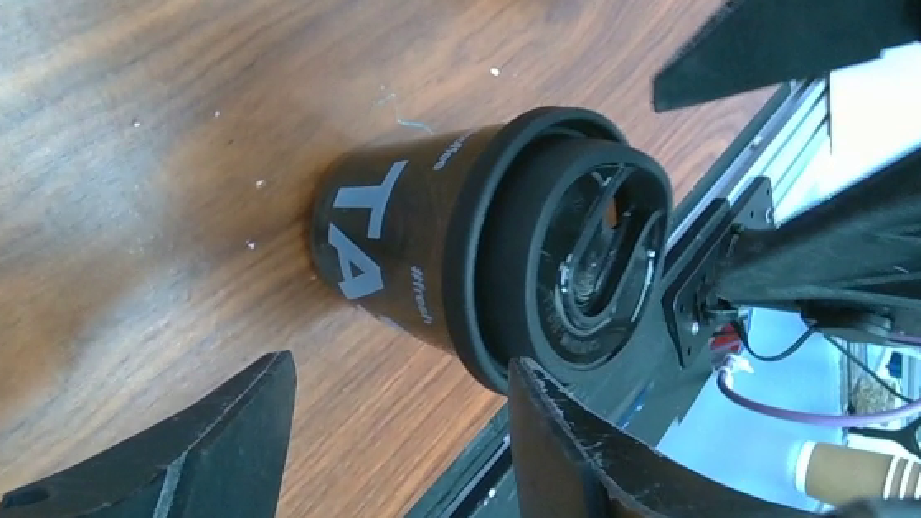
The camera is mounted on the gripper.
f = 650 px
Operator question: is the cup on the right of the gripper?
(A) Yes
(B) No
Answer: A
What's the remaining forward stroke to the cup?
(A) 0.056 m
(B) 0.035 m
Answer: B
